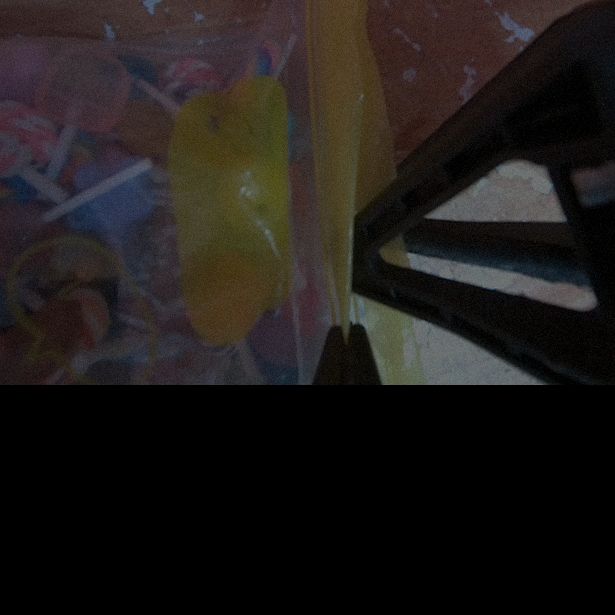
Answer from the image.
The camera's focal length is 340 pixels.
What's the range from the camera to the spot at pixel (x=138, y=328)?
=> 0.13 m.
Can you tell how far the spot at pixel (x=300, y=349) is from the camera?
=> 0.13 m.
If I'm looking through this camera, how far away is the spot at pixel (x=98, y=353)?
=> 0.13 m.
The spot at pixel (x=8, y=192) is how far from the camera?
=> 0.12 m.
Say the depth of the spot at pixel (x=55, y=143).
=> 0.12 m.
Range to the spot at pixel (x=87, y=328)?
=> 0.12 m.
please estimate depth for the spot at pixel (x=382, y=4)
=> 0.13 m.
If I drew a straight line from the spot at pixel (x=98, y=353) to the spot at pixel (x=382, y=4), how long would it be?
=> 0.16 m.
